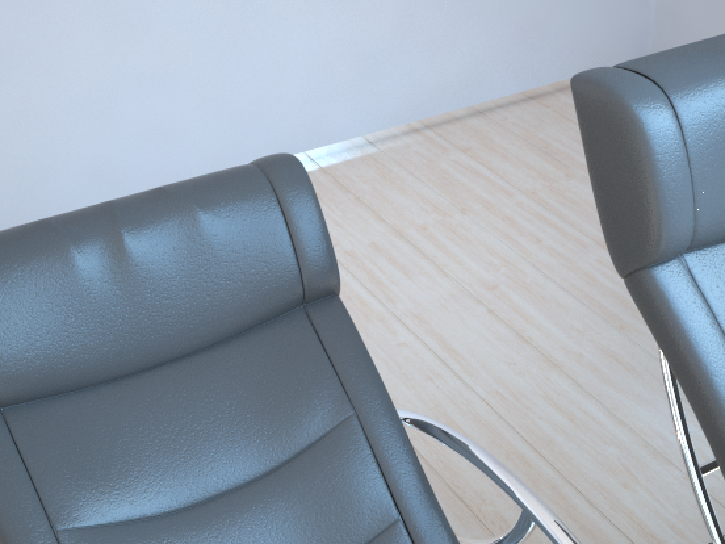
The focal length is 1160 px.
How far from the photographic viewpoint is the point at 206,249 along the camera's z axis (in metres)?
2.11

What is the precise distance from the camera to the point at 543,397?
3081mm

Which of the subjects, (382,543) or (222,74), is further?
(222,74)

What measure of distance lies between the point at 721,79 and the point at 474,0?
2698 millimetres

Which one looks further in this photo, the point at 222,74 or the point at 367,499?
the point at 222,74

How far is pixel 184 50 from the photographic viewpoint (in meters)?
3.88

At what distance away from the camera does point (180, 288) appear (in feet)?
6.86

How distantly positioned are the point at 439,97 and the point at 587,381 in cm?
169

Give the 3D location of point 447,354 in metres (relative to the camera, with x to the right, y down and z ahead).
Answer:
(0.24, 0.23, 3.26)

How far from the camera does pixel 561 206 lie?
12.9ft

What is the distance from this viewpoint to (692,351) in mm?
1759

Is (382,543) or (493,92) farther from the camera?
(493,92)

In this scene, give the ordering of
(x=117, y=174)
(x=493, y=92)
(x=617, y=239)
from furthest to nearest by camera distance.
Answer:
(x=493, y=92) > (x=117, y=174) > (x=617, y=239)

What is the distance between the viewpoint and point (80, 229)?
205cm

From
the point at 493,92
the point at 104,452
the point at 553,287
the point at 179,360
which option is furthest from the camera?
the point at 493,92

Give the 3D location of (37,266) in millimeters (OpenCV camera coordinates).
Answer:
(-548, -12, 1998)

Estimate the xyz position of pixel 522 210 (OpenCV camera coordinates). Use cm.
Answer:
(54, -21, 392)

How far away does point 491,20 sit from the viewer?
4.43 m

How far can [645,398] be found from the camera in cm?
305

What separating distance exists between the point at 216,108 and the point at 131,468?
2.24m

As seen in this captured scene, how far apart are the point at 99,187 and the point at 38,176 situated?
21 centimetres

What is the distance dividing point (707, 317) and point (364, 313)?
5.75 feet

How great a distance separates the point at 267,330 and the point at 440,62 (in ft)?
8.07
